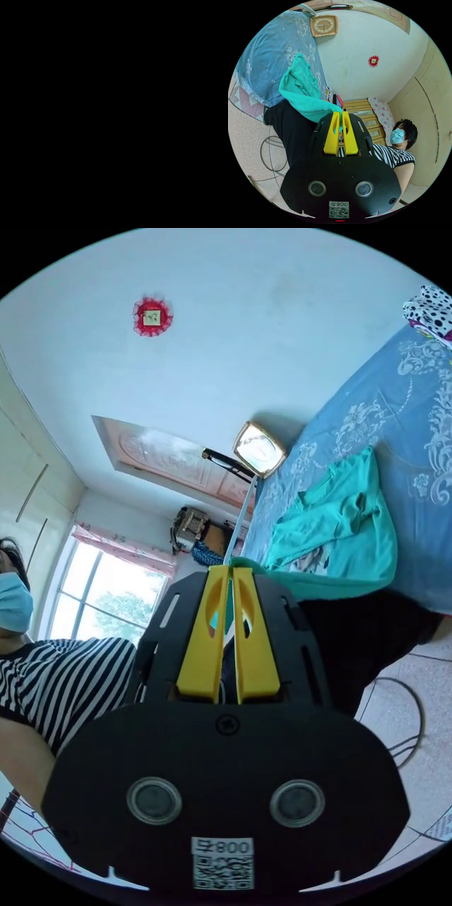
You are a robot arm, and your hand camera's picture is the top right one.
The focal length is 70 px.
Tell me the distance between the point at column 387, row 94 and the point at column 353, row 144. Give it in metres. 3.39 metres
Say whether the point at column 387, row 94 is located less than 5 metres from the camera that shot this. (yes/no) yes
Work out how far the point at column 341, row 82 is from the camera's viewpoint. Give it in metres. 1.82 metres
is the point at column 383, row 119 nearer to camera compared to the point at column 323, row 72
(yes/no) no
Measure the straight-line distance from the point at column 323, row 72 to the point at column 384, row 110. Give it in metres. 2.67 metres
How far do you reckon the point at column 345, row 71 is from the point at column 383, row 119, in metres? 2.18 metres
